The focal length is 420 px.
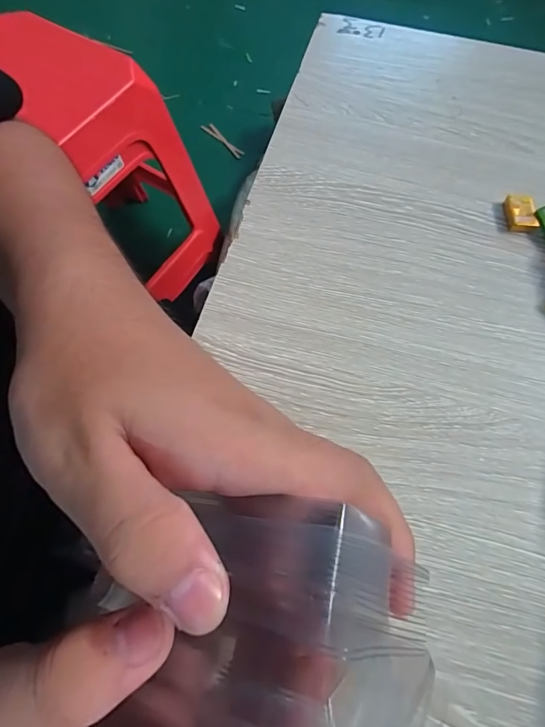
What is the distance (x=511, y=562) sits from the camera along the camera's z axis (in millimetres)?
211

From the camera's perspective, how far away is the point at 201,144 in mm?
1214

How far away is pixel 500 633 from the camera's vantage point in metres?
0.203

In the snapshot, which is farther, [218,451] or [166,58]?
[166,58]

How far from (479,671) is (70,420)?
0.661 ft

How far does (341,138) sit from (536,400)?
0.229m

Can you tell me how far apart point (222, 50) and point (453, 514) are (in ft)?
5.480

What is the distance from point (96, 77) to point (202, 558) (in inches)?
25.96

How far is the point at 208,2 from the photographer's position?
143.6 cm

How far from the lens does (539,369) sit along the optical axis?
0.790 feet

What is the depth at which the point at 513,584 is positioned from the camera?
209 millimetres

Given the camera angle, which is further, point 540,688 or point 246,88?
point 246,88

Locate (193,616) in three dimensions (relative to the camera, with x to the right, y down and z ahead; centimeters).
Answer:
(-1.9, 6.0, 11.3)

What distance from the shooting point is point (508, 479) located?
0.223 metres

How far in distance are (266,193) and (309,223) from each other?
0.135ft

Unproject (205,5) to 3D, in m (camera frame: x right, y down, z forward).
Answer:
(-0.258, -1.381, 1.430)

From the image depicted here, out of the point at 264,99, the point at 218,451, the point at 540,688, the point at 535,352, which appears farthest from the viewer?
the point at 264,99

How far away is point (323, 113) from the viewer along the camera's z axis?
312 millimetres

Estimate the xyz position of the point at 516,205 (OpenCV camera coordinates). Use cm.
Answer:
(16.9, -11.1, 26.9)

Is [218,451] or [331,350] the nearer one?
[218,451]

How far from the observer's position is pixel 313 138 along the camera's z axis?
303 mm

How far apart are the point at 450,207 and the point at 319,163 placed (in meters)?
0.101

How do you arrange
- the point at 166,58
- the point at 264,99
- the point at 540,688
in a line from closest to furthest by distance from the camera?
the point at 540,688, the point at 264,99, the point at 166,58
